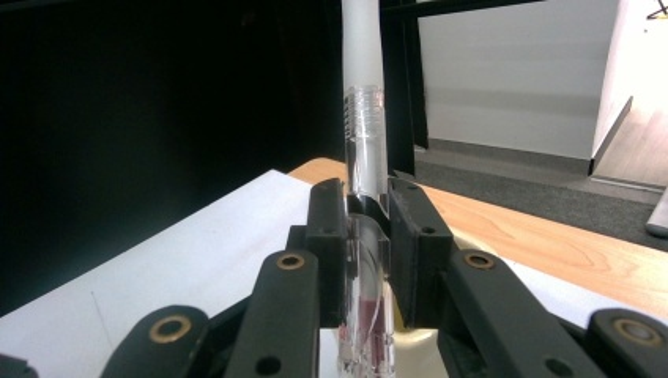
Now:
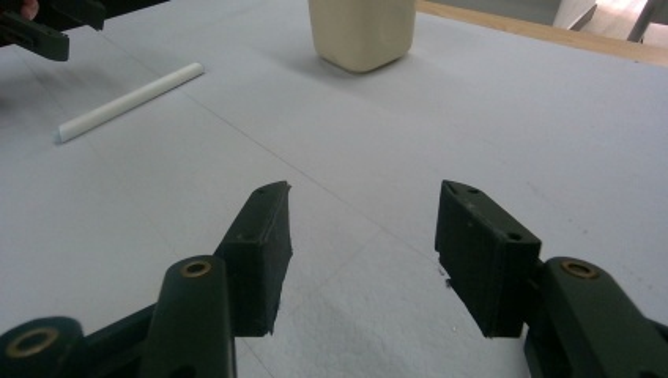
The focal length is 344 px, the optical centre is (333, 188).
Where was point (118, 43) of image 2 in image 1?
[105, 321]
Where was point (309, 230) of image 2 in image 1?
out of view
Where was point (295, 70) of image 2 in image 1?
out of view
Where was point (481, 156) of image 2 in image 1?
out of view
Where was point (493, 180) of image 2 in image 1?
out of view
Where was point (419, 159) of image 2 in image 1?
out of view
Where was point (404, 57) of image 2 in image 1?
out of view
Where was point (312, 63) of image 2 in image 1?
out of view
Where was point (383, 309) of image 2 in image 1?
out of view
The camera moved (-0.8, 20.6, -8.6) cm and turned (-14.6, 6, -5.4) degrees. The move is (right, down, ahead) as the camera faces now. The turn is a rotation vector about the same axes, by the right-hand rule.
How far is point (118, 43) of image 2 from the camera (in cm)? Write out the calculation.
Match in image 1: (105, 321)
Lens distortion: small
Without the rotation = (105, 321) rotated by (14.6, -6, 5.4) degrees = (57, 210)
Disparity in y = 210 - 43 = 167 px
Pixels from centre = 210 - 188 = 22 px
Depth = (focal length * move down - pixels from centre * move ahead) / disparity = (344 * 20.6 - 22 * (-8.6)) / 167 = (7086.4 - (-189.2)) / 167 = 7275.6 / 167 = 43.6 cm
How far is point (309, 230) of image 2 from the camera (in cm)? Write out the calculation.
Match in image 1: out of view, so can't triangulate
Depth by eye ~ 19.6 cm
